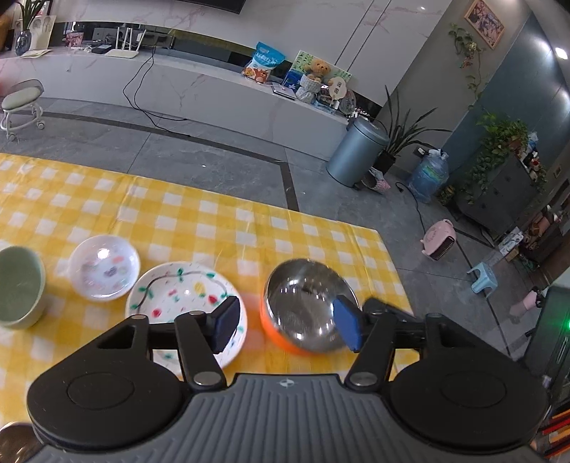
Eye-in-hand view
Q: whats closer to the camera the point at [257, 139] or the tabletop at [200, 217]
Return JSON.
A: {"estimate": "tabletop at [200, 217]"}
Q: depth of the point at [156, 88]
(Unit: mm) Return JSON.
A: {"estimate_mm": 1195}
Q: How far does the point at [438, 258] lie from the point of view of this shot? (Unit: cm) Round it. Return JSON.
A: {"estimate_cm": 147}
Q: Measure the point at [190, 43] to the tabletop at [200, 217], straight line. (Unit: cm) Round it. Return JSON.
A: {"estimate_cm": 150}
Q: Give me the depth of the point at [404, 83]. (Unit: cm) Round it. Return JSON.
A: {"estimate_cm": 156}
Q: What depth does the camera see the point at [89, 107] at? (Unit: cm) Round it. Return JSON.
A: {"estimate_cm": 109}
